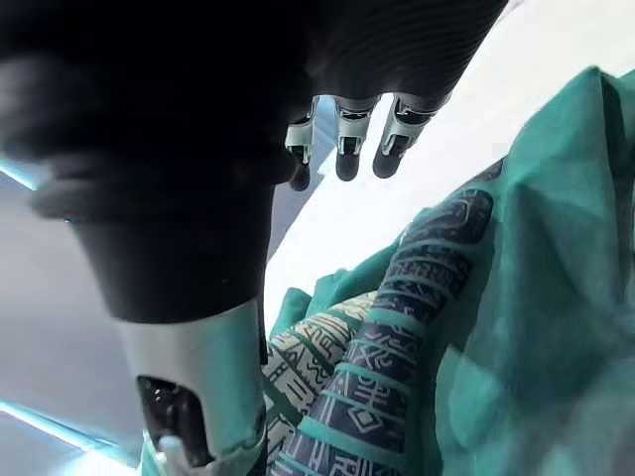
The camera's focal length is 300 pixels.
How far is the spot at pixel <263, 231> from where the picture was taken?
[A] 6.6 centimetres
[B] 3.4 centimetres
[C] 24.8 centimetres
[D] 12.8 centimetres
[A]

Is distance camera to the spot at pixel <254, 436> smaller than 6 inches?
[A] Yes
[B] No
[A]

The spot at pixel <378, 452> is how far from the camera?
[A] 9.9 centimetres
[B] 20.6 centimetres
[A]

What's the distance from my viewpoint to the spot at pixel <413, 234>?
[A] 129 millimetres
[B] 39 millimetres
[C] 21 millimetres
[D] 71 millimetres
[A]

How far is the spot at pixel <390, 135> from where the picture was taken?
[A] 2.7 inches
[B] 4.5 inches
[B]

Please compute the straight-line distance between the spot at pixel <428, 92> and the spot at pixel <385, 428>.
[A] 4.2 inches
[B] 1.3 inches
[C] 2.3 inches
[A]

